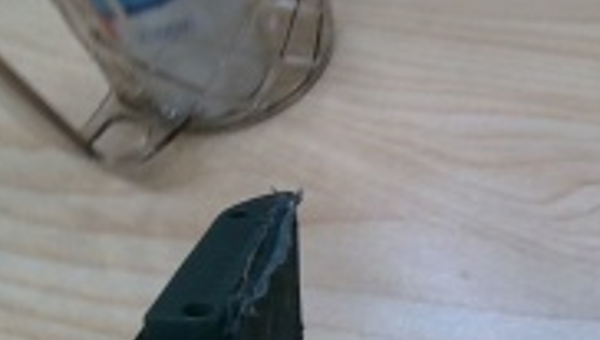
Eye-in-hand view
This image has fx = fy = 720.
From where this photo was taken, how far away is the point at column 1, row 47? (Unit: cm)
27.9 centimeters
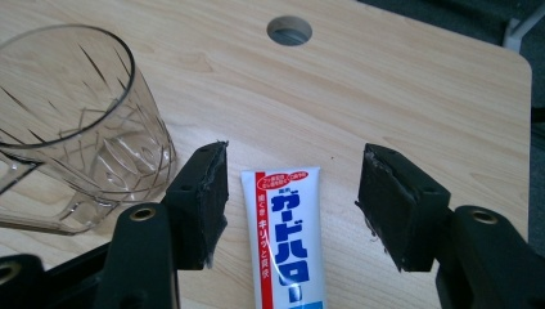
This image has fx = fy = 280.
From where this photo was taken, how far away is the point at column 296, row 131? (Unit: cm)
24.4 centimeters
